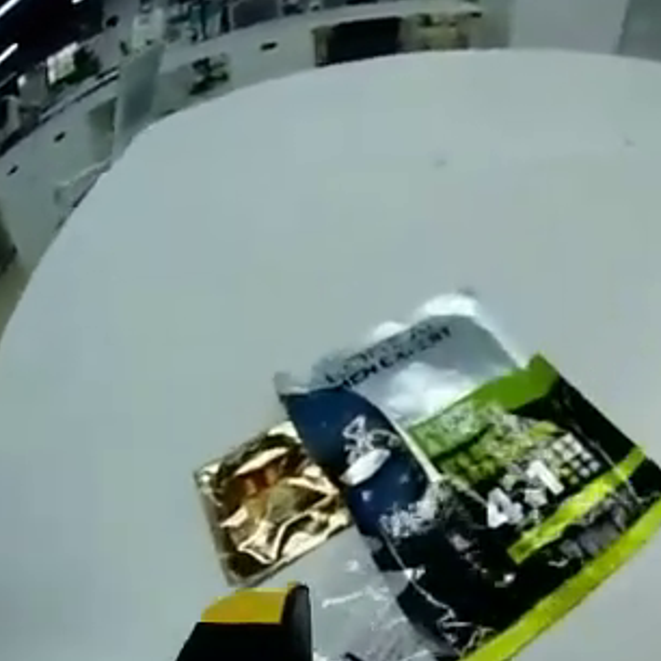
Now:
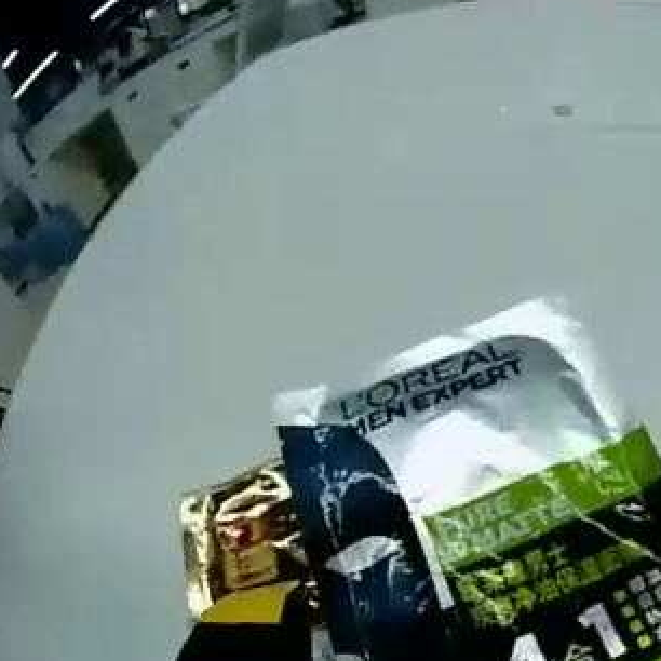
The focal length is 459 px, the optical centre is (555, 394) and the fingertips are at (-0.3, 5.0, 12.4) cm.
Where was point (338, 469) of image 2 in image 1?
[335, 416]
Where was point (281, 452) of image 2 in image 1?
[286, 412]
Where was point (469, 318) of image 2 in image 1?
[405, 308]
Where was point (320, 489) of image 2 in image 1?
[324, 432]
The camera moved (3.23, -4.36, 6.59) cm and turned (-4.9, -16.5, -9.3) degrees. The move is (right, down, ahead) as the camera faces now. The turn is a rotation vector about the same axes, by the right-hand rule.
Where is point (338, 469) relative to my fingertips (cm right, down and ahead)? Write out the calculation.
In image 1: (335, 416)
Lens distortion: noticeable, but triangulation still works here
With the camera's turn undone = (335, 416) rotated by (4.9, 16.5, 9.3) degrees = (483, 354)
Disparity in x = 483 - 338 = 145 px
Pixels from centre = 483 - 555 = -72 px
Depth = (focal length * move right - pixels from centre * move ahead) / disparity = (459 * 3.23 - (-72) * 6.59) / 145 = (1482.57 - (-474.48)) / 145 = 1957.05 / 145 = 13.5 cm
Right of the camera ~ -7.1 cm
Down from the camera ~ 2.4 cm
Offset = (right, down, depth) - fingertips = (-7.1, 2.4, 13.5) - (-0.3, 5.0, 12.4) = (-6.8, -2.6, 1.1) cm
Would the fingertips close on that exact spot? no
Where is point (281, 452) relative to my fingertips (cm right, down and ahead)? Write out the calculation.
In image 1: (286, 412)
Lens distortion: noticeable, but triangulation still works here
With the camera's turn undone = (286, 412) rotated by (4.9, 16.5, 9.3) degrees = (444, 344)
Disparity in x = 444 - 281 = 163 px
Pixels from centre = 444 - 555 = -111 px
Depth = (focal length * move right - pixels from centre * move ahead) / disparity = (459 * 3.23 - (-111) * 6.59) / 163 = (1482.57 - (-731.49)) / 163 = 2214.06 / 163 = 13.6 cm
Right of the camera ~ -9.4 cm
Down from the camera ~ 2.0 cm
Offset = (right, down, depth) - fingertips = (-9.4, 2.0, 13.6) - (-0.3, 5.0, 12.4) = (-9.1, -3.0, 1.2) cm
Would the fingertips close on that exact spot? no
